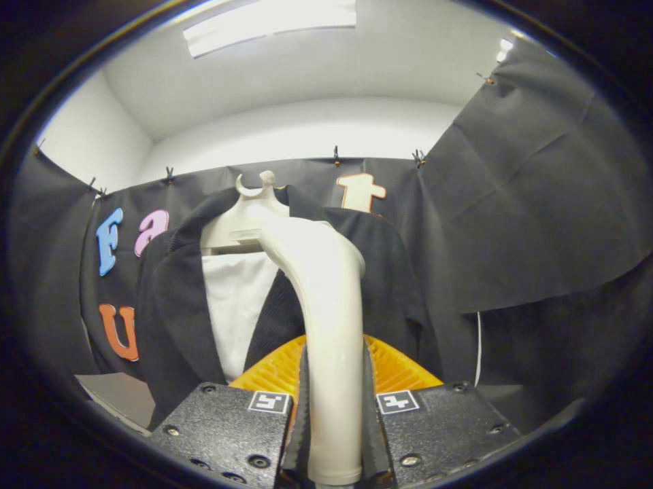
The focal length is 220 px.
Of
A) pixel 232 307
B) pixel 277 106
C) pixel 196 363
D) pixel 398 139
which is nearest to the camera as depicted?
pixel 196 363

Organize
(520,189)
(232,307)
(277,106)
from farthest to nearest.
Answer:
(277,106)
(520,189)
(232,307)

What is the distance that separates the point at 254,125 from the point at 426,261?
1.299 metres

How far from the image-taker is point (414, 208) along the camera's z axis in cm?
81.4

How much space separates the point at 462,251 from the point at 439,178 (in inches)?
13.43

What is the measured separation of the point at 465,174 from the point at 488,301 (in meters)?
0.478

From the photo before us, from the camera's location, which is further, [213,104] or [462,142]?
[213,104]

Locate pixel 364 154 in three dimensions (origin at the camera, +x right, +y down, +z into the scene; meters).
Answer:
(0.178, -0.494, 0.953)

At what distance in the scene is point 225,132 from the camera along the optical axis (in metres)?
1.128

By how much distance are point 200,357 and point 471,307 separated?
2.439 ft

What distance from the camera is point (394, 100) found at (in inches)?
46.00

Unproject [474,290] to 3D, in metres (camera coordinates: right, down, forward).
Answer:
(0.474, 0.169, 0.574)

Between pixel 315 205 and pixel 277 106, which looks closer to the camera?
pixel 315 205

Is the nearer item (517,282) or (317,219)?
(317,219)

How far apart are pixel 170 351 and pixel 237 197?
263mm

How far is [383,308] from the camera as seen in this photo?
20.7cm

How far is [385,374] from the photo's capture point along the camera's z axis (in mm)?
86

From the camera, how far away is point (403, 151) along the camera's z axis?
96.5 centimetres

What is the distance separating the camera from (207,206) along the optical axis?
28.5cm

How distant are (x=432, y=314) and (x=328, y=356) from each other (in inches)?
27.69

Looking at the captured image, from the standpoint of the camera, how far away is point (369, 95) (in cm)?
115.7

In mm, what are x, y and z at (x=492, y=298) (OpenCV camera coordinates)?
(488, 184, 491)

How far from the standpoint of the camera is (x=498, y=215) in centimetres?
46.8
